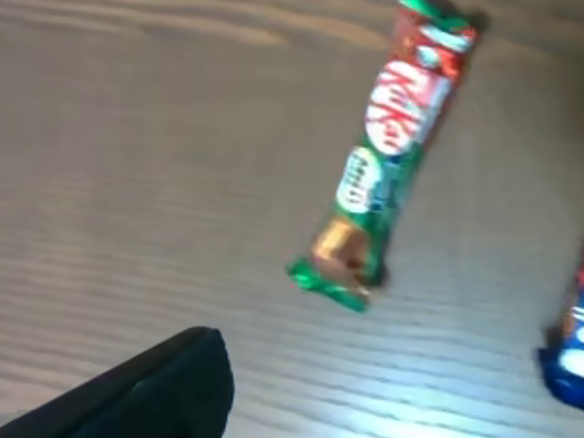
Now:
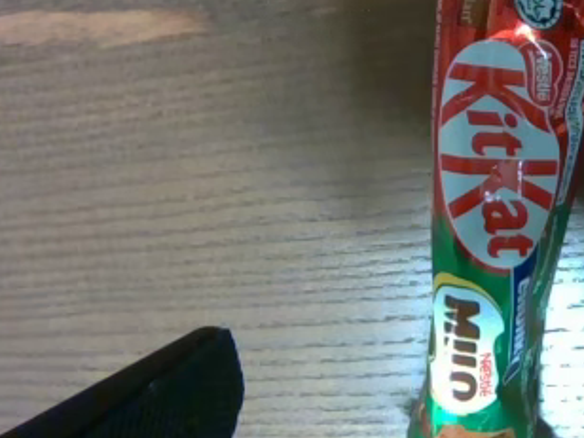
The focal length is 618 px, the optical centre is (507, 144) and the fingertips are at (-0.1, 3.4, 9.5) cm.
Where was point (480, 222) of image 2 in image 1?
[382, 131]
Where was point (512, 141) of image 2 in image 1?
[403, 104]
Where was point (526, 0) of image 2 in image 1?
[423, 55]
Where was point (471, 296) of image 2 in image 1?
[365, 157]
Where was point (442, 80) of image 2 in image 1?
[382, 74]
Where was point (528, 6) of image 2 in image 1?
[423, 57]
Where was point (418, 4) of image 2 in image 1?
[384, 52]
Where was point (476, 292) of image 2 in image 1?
[368, 157]
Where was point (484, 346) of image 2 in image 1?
[367, 181]
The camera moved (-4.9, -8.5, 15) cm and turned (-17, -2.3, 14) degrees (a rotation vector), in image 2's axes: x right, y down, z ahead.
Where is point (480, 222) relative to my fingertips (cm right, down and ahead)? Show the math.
Same point in image 1: (382, 131)
Lens distortion: small
Without the rotation = (382, 131) rotated by (17, 2.3, -14) degrees = (380, -27)
Disparity in y = -27 - 222 = -249 px
Pixels from centre = -27 - 144 = -171 px
Depth = (focal length * move down - pixels from centre * move ahead) / disparity = (618 * (-8.5) - (-171) * 15) / (-249) = (-5253 - (-2565)) / (-249) = -2688 / (-249) = 10.8 cm
Right of the camera = (x - centre x) * depth / focal length = (480 - 507) * 10.8 / 618 = -0.5 cm
Down from the camera = (y - centre y) * depth / focal length = (222 - 144) * 10.8 / 618 = 1.4 cm
Offset = (right, down, depth) - fingertips = (-0.5, 1.4, 10.8) - (-0.1, 3.4, 9.5) = (-0.4, -2.0, 1.3) cm
Between the fingers? no
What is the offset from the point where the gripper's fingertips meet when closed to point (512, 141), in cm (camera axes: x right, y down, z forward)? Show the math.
Same point in image 1: (403, 104)
Lens distortion: small
Without the rotation = (403, 104) rotated by (17, 2.3, -14) degrees = (393, -61)
Disparity in y = -61 - 141 = -202 px
Pixels from centre = -61 - 144 = -205 px
Depth = (focal length * move down - pixels from centre * move ahead) / disparity = (618 * (-8.5) - (-205) * 15) / (-202) = (-5253 - (-3075)) / (-202) = -2178 / (-202) = 10.8 cm
Right of the camera = (x - centre x) * depth / focal length = (512 - 507) * 10.8 / 618 = 0.1 cm
Down from the camera = (y - centre y) * depth / focal length = (141 - 144) * 10.8 / 618 = -0.1 cm
Offset = (right, down, depth) - fingertips = (0.1, -0.1, 10.8) - (-0.1, 3.4, 9.5) = (0.2, -3.5, 1.3) cm
Between the fingers? no
